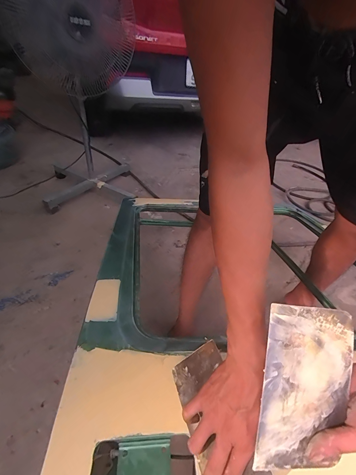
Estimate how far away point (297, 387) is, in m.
0.250
